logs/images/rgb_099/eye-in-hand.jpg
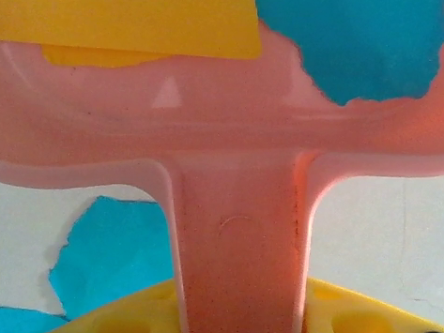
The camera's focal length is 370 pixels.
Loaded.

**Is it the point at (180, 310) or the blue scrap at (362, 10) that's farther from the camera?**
the blue scrap at (362, 10)

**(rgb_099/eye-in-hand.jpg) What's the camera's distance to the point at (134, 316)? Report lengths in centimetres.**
around 7.5 cm

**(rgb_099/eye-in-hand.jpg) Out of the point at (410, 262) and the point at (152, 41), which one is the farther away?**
the point at (410, 262)

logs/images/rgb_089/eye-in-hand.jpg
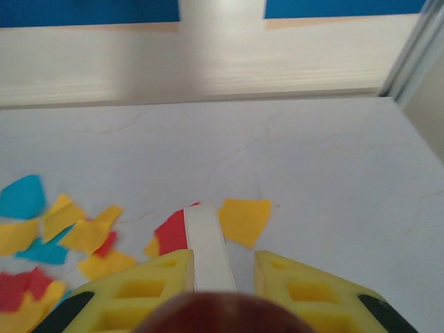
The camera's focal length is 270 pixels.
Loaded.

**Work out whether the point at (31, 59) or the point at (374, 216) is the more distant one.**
the point at (31, 59)

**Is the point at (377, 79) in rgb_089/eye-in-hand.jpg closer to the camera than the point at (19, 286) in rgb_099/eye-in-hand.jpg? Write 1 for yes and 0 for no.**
0

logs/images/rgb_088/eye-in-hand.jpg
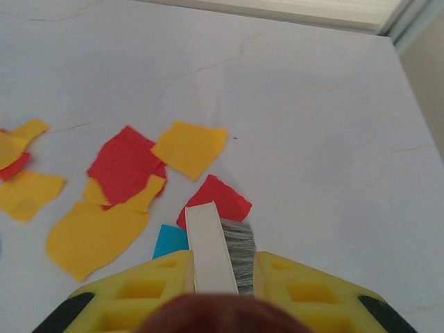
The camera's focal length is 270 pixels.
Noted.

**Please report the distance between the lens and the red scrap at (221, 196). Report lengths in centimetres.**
around 26.1 cm

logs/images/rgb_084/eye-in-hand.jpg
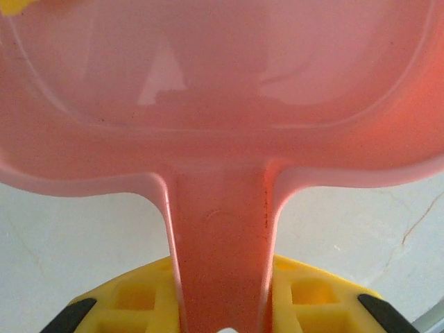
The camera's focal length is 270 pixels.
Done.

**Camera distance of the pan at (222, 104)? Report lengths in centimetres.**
around 8.9 cm

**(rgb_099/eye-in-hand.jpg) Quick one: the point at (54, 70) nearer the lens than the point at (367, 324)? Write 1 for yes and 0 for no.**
0

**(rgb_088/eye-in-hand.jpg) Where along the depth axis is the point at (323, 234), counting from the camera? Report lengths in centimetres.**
around 26.0 cm

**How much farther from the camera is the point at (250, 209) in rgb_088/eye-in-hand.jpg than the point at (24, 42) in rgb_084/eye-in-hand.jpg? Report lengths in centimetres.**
17.9 cm

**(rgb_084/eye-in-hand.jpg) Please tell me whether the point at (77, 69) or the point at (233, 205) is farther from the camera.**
the point at (77, 69)

